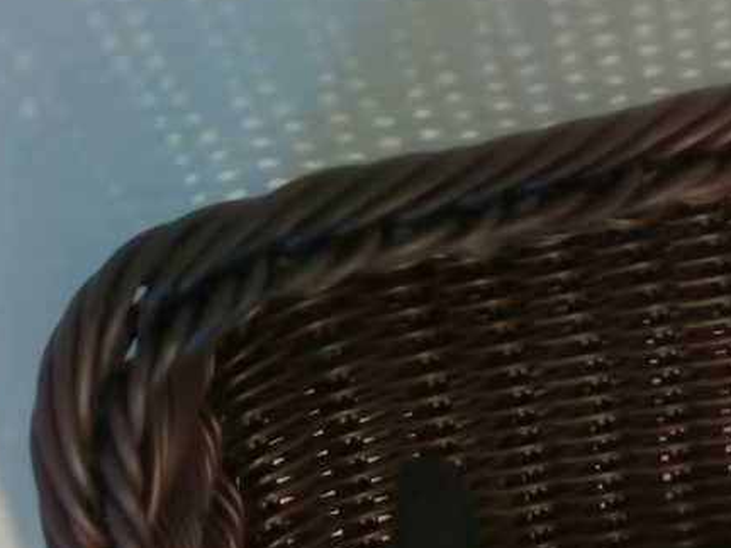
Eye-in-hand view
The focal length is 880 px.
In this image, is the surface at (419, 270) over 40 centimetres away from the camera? no
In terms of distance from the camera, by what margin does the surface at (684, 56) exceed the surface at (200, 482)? approximately 5.8 centimetres
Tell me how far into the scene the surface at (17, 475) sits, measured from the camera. approximately 23.6 centimetres
